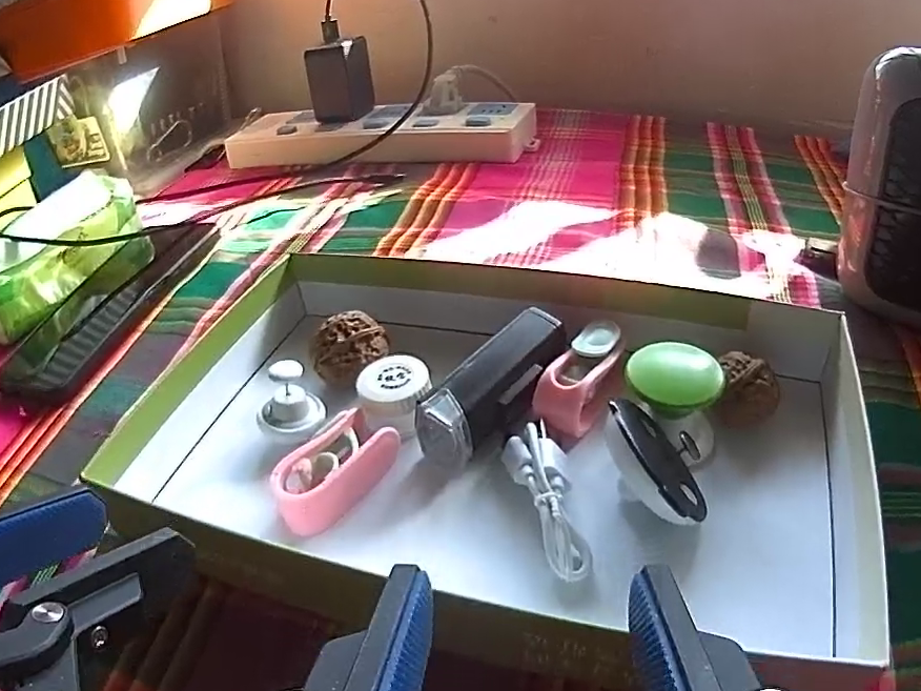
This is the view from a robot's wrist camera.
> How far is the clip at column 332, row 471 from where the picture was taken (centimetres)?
20.2
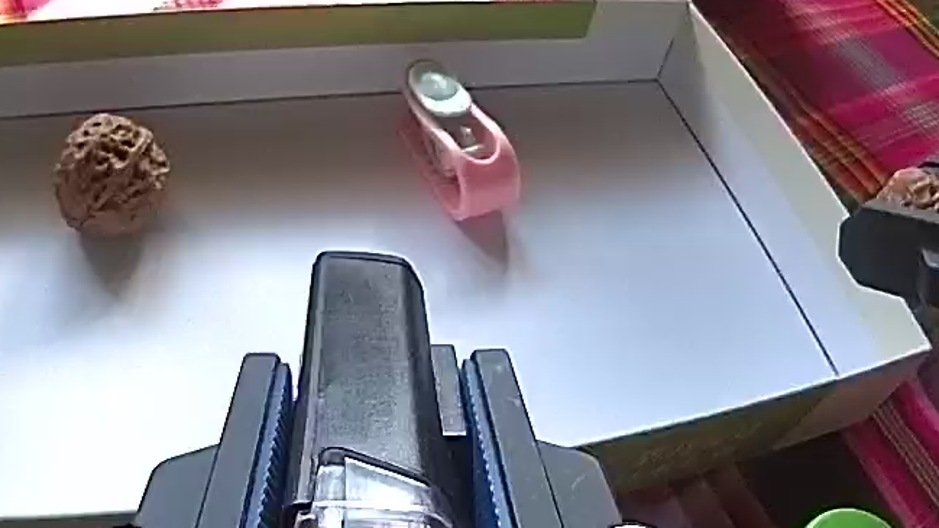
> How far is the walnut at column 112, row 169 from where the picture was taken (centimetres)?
21.5
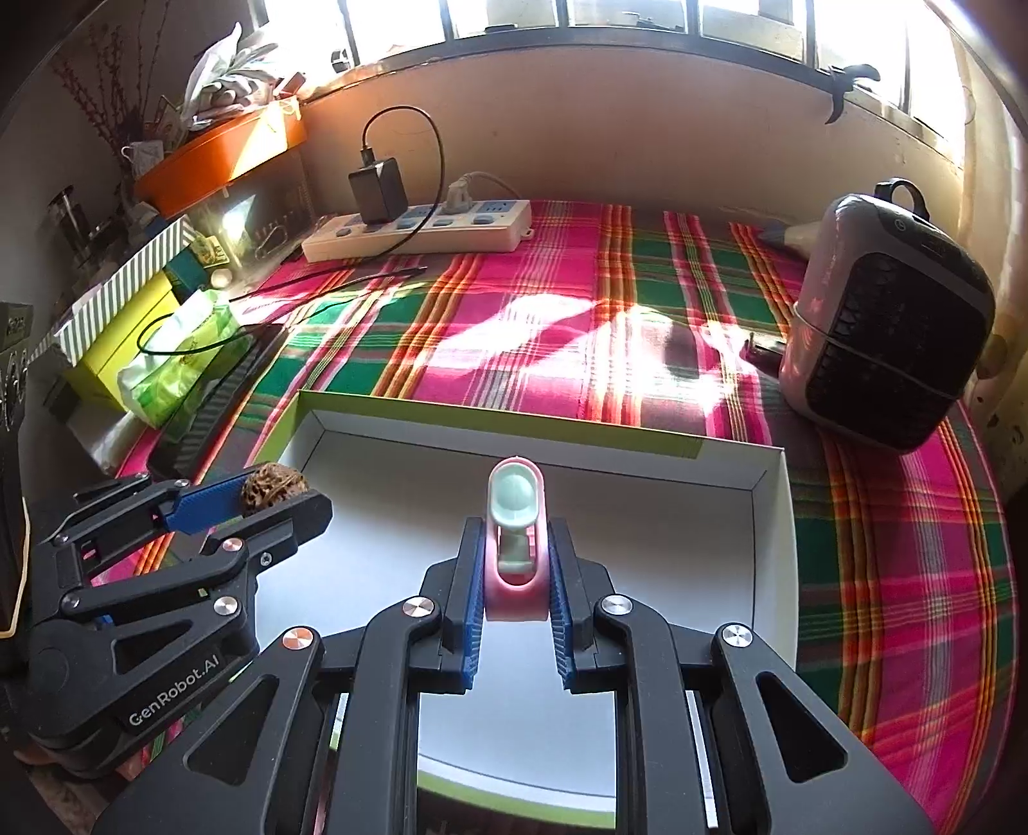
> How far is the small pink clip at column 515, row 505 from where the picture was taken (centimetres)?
11.4
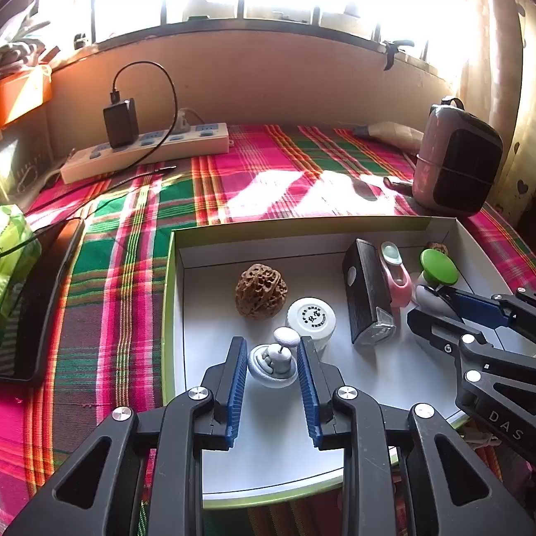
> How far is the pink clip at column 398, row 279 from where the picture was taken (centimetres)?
15.8
